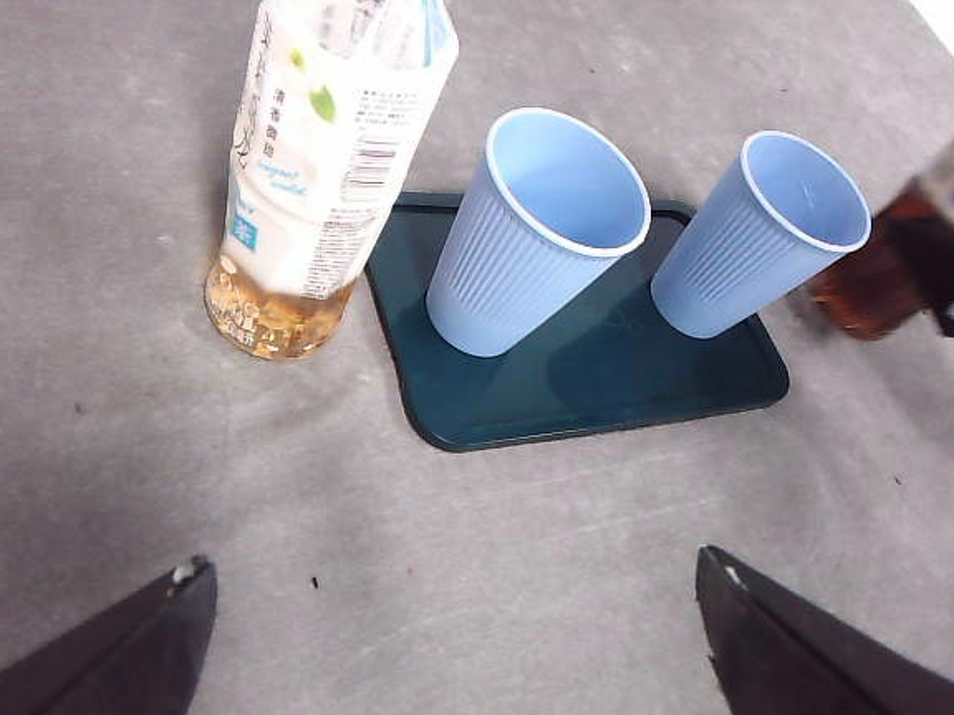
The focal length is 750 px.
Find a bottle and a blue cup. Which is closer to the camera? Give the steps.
Bottle: pixel (348, 73), depth ≈ 22.6 cm
Blue cup: pixel (761, 250), depth ≈ 40.3 cm
Compare the depths: 22.6 < 40.3
Closer: bottle
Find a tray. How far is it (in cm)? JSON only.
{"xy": [605, 366], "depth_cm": 43.5}
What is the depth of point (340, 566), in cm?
32.4
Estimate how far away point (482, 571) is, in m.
0.349
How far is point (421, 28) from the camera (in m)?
0.236
